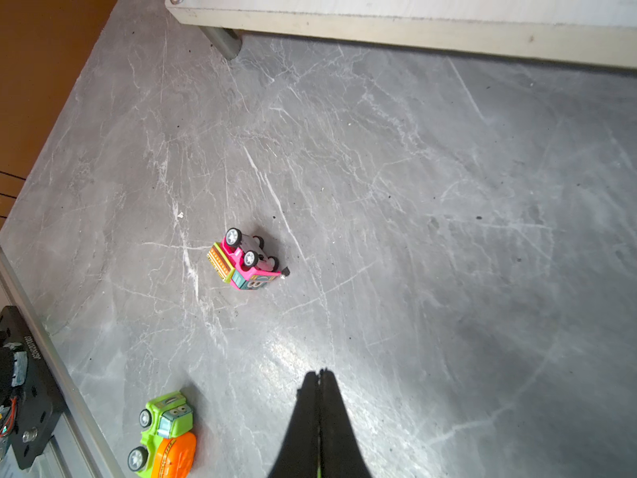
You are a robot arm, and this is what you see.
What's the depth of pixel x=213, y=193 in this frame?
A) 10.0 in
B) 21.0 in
A
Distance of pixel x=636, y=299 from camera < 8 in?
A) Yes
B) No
A
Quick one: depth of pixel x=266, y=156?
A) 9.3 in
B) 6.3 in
A
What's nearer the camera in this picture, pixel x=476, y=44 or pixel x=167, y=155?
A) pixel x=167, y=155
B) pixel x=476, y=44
B
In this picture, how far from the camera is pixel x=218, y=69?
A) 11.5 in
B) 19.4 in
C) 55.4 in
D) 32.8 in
A
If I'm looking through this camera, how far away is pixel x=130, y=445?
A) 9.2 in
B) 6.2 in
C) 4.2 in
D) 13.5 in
A
